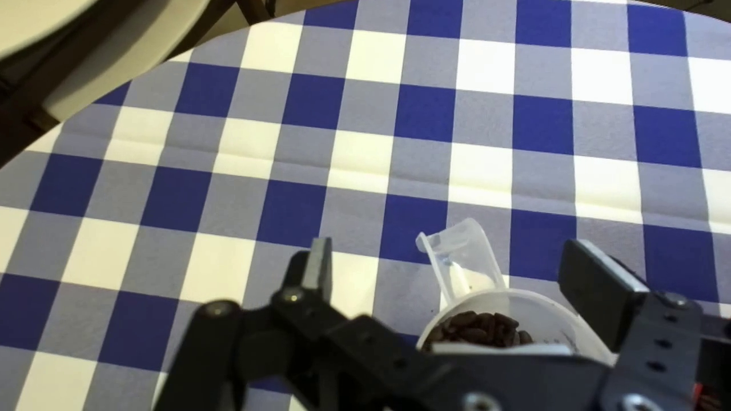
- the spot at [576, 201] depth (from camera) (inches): 11
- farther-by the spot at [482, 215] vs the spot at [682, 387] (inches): 8
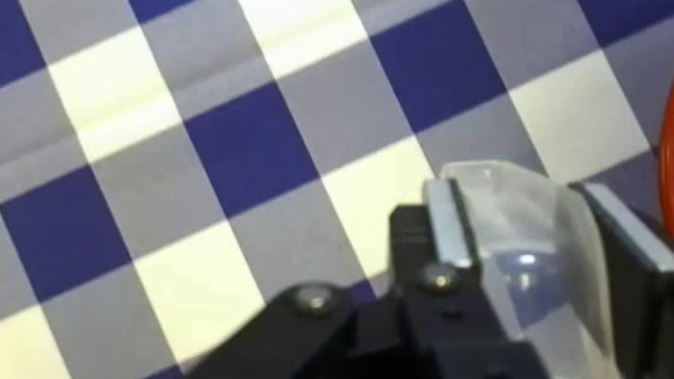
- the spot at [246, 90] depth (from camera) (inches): 13
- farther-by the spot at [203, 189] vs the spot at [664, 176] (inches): 3
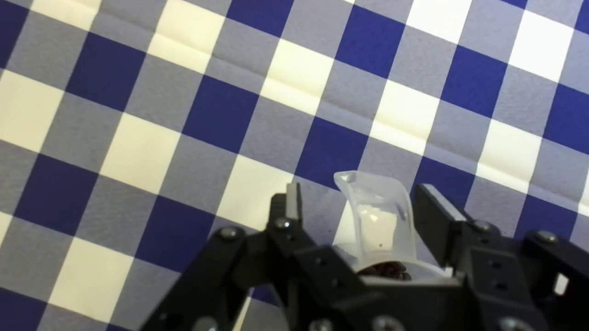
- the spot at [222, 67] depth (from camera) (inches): 9
